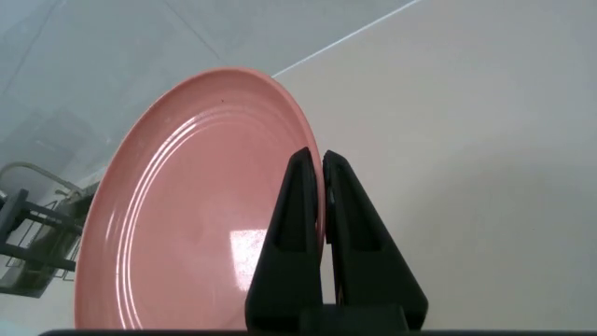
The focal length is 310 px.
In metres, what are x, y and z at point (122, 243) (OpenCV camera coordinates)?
(-0.100, 0.043, 0.177)

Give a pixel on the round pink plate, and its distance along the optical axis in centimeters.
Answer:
(187,247), 15.9 centimeters

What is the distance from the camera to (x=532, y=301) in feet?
0.63

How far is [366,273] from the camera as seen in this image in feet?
0.24

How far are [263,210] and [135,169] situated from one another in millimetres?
95

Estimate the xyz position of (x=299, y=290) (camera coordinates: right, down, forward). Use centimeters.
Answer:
(0.1, 2.7, 6.8)

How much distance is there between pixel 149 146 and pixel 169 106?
0.03 m

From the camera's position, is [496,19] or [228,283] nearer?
[228,283]

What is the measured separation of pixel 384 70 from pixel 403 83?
5.4 cm

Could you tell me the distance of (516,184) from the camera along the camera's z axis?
9.46 inches

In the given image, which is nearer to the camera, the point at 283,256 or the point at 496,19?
the point at 283,256

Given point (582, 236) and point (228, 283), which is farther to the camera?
point (582, 236)

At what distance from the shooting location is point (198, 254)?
0.15 meters

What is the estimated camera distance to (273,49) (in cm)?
63.8

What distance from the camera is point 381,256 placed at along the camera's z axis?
0.251ft

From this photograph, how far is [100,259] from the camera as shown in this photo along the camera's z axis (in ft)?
0.57

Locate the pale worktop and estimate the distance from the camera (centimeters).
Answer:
[485,131], 28.5 centimeters

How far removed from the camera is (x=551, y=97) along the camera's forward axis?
0.26 m

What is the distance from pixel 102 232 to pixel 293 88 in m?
0.47
